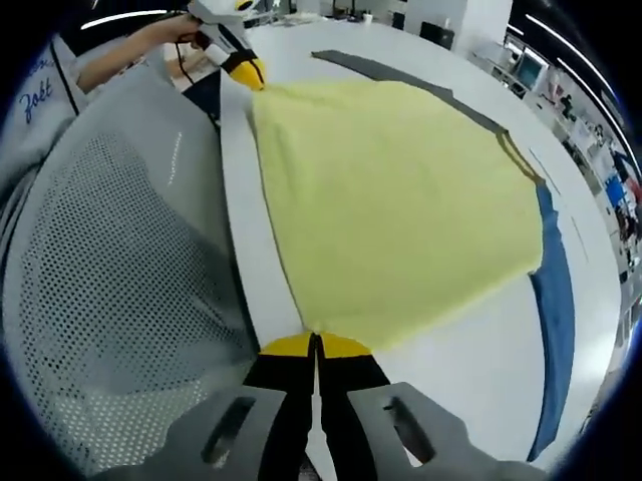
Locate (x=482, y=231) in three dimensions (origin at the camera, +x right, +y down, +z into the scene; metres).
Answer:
(0.159, -0.009, 0.160)

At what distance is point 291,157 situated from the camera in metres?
0.20

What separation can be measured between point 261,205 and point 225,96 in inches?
10.64

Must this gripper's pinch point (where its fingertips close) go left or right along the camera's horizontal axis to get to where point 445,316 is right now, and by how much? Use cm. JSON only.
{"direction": "right", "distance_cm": 8.6}

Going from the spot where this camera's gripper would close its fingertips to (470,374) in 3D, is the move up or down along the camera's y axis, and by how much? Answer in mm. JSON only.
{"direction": "down", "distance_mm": 51}

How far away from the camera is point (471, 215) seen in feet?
0.55

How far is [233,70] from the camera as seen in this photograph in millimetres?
190

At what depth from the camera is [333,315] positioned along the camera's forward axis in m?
0.14

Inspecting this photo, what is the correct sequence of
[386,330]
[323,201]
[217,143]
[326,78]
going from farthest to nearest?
1. [326,78]
2. [217,143]
3. [323,201]
4. [386,330]

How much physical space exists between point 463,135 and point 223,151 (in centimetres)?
32.6

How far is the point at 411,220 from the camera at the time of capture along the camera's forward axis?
165 mm

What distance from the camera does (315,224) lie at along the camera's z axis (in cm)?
16.6

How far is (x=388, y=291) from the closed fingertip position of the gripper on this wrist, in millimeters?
47

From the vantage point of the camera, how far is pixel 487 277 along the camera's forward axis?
0.463 ft

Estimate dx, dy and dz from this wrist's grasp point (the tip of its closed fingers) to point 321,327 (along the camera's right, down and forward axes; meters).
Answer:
(-0.008, 0.002, 0.007)

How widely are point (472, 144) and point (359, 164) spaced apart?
7.64 inches

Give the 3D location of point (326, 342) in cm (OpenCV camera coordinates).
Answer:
(0.5, 5.1, 10.0)

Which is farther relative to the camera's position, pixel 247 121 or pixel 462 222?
pixel 247 121

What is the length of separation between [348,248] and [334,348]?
8.1 cm

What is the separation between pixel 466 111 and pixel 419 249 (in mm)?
335

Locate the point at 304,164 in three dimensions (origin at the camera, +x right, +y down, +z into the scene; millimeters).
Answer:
(-12, -74, 194)

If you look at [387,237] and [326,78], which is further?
[326,78]

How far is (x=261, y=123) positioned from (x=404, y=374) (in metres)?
0.29

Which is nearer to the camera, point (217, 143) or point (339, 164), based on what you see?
point (339, 164)

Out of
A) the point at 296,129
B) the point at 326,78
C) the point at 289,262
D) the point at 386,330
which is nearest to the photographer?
the point at 386,330

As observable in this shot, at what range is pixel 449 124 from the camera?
23.5 centimetres

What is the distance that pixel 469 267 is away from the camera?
0.15 meters
